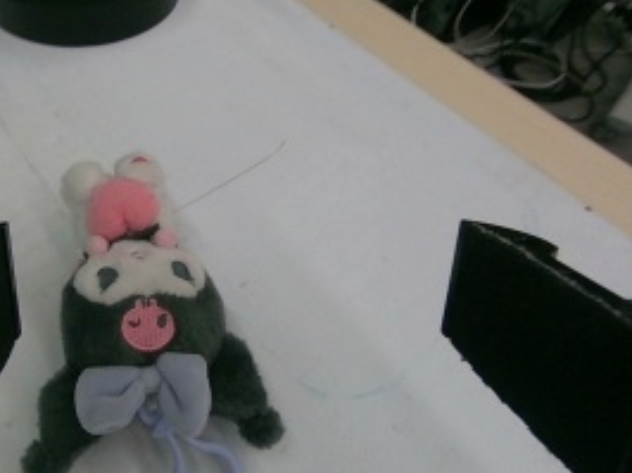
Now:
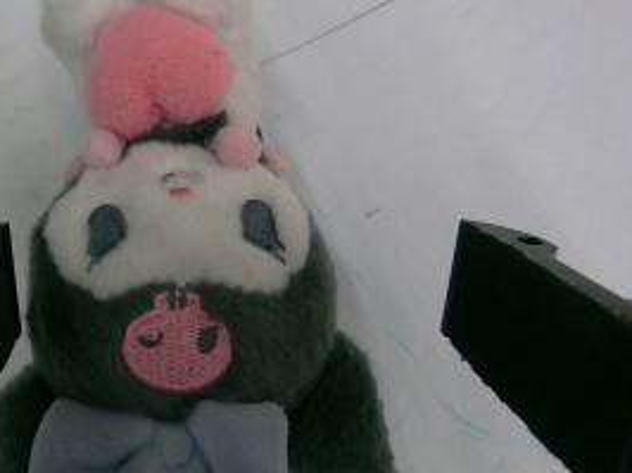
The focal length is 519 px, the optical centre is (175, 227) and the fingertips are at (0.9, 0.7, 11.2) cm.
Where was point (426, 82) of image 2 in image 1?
[262, 215]
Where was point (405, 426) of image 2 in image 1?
[279, 396]
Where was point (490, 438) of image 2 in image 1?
[327, 398]
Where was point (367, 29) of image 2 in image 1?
[226, 191]
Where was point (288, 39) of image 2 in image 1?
[184, 199]
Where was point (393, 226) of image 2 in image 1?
[255, 291]
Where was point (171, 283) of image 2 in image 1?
[142, 295]
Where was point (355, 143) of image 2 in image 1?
[228, 249]
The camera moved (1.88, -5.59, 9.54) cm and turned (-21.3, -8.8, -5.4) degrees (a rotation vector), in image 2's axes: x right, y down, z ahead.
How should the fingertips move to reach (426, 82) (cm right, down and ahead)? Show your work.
In image 1: (262, 215)
Lens distortion: small
Without the rotation = (262, 215) rotated by (21.3, 8.8, 5.4) degrees = (369, 20)
Shift in y = 20 − 82 = -62 px
Pixels from centre = 20 − 227 = -207 px
Depth = (focal length × move down − pixels from centre × move ahead) / shift = (519 × (-5.59) − (-207) × 9.54) / (-62) = (-2901.21 − (-1974.78)) / (-62) = -926.43 / (-62) = 14.9 cm
Right of the camera = (x − centre x) × depth / focal length = (426 − 175) × 14.9 / 519 = 7.2 cm
Down from the camera = (y − centre y) × depth / focal length = (82 − 227) × 14.9 / 519 = -4.2 cm
Offset = (right, down, depth) − fingertips = (7.2, -4.2, 14.9) − (0.9, 0.7, 11.2) = (6.3, -4.9, 3.7) cm
If I closed now, would that point be between the fingertips? no
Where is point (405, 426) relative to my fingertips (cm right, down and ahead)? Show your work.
In image 1: (279, 396)
Lens distortion: small
Without the rotation = (279, 396) rotated by (21.3, 8.8, 5.4) degrees = (351, 213)
Shift in y = 213 − 426 = -213 px
Pixels from centre = 213 − 227 = -14 px
Depth = (focal length × move down − pixels from centre × move ahead) / shift = (519 × (-5.59) − (-14) × 9.54) / (-213) = (-2901.21 − (-133.56)) / (-213) = -2767.65 / (-213) = 13.0 cm
Right of the camera = (x − centre x) × depth / focal length = (405 − 175) × 13.0 / 519 = 5.8 cm
Down from the camera = (y − centre y) × depth / focal length = (426 − 227) × 13.0 / 519 = 5.0 cm
Offset = (right, down, depth) − fingertips = (5.8, 5.0, 13.0) − (0.9, 0.7, 11.2) = (4.9, 4.3, 1.8) cm
If I closed now, would that point be between the fingertips? no
